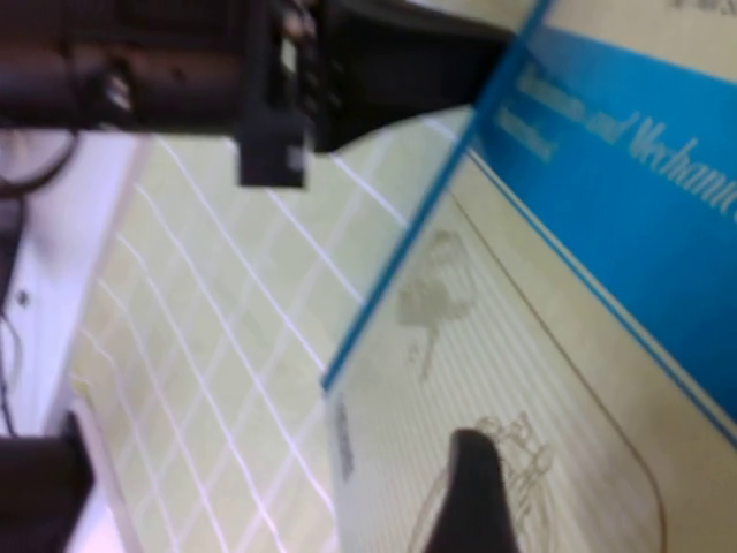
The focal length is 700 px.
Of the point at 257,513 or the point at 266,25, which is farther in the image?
the point at 257,513

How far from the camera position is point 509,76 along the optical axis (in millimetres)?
230

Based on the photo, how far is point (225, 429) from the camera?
0.38m

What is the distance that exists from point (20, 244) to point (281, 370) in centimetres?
57.2

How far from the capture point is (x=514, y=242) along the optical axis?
8.41 inches

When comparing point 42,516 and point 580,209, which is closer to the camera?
point 580,209

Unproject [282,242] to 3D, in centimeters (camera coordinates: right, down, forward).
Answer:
(-4.3, -2.6, 36.3)

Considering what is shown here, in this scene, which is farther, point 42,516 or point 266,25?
point 42,516

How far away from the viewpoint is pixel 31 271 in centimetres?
74.9

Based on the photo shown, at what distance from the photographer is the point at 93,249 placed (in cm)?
60.6

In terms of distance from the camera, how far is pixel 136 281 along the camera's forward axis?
503mm

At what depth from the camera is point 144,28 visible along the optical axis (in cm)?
20.3

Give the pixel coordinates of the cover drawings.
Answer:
(542,347)

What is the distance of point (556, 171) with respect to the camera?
200mm

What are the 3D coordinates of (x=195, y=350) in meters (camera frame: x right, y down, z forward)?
(-0.102, 0.036, 0.421)

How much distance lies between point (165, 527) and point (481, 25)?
0.33 meters

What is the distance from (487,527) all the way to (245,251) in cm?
31.9

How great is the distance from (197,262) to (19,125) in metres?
0.23
